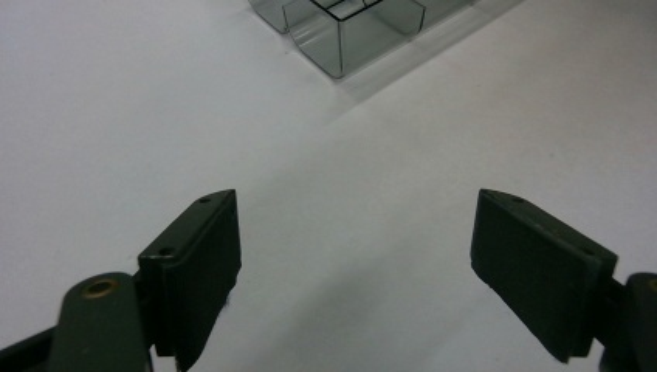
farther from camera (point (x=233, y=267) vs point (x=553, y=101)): Point (x=553, y=101).
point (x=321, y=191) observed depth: 17 centimetres.
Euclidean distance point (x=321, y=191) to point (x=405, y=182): 4 centimetres.
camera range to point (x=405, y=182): 17 centimetres.
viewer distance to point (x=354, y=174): 17 centimetres.
